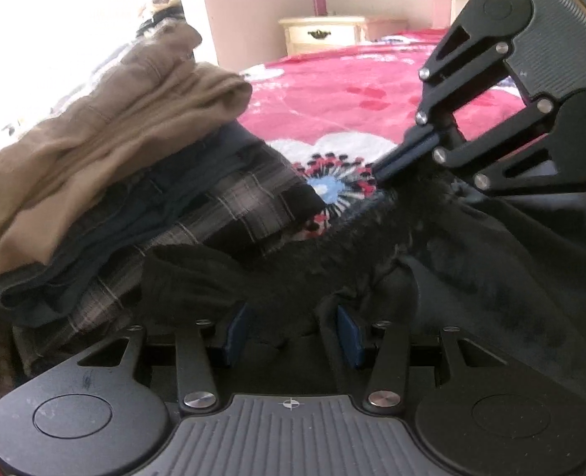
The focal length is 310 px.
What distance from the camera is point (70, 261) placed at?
0.444ft

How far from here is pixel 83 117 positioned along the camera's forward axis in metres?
0.134

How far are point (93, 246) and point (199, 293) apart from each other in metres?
0.068

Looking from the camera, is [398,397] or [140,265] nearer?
[398,397]

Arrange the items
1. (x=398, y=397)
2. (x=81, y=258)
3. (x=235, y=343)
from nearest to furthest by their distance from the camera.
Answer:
(x=398, y=397)
(x=235, y=343)
(x=81, y=258)

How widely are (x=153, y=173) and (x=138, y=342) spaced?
118mm

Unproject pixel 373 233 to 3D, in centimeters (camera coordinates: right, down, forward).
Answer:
(4.2, -0.3, 15.8)

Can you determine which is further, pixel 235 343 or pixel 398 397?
pixel 235 343

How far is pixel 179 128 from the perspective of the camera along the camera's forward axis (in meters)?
0.159

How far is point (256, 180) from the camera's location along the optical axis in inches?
8.14

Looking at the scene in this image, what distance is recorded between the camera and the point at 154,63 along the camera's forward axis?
15.2 cm

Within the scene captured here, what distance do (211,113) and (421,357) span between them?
0.167 m

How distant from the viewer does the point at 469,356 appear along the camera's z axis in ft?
0.252

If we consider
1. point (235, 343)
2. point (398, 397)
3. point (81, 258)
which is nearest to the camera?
point (398, 397)

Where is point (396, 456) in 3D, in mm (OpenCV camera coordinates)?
(18, 39, 43)

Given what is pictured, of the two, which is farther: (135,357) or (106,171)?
(106,171)

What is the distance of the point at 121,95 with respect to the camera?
14.3cm

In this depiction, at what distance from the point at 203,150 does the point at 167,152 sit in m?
0.031

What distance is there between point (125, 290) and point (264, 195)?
106 millimetres

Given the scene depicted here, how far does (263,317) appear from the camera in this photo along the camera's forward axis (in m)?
0.143

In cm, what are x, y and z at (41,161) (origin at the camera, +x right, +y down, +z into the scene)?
(-13.2, -4.0, 12.0)

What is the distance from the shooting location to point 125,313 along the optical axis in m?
0.153

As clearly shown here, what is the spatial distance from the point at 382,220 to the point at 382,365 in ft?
0.325
